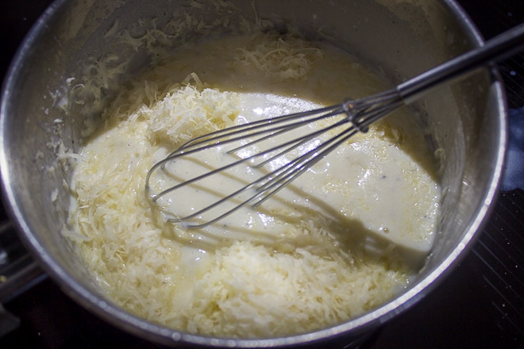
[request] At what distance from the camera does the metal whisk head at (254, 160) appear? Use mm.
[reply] About 333 millimeters from the camera.
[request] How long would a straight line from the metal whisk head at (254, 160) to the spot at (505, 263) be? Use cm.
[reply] Just about 12.3 centimeters.
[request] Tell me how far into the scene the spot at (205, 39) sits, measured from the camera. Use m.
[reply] The spot at (205, 39) sits about 0.378 meters away.
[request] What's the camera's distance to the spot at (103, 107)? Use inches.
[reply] 14.0 inches from the camera.
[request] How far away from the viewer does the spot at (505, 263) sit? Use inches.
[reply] Estimated at 12.8 inches.
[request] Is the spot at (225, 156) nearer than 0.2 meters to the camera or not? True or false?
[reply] false
